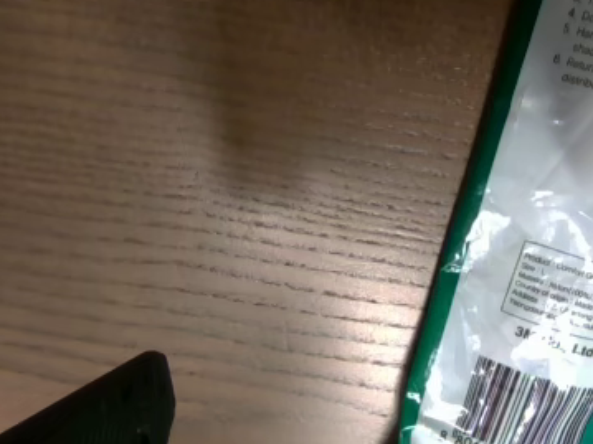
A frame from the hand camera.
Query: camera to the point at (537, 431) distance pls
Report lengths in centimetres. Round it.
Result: 15 cm
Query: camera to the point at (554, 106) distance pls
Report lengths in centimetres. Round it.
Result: 12 cm
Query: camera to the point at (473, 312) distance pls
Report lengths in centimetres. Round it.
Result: 15 cm
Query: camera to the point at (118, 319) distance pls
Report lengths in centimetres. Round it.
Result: 17 cm
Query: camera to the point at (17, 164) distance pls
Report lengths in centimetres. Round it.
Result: 15 cm
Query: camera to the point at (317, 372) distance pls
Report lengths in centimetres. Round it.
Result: 17 cm
